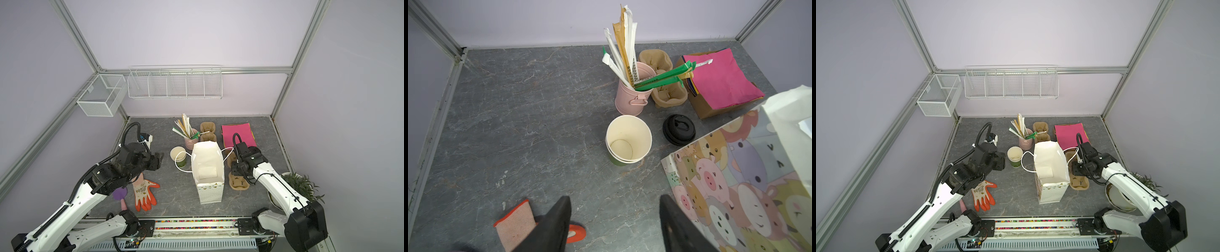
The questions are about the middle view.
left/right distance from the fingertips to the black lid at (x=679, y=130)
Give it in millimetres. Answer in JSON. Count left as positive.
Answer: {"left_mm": -187}
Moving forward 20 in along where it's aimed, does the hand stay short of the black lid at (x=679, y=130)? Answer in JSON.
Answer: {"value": false}
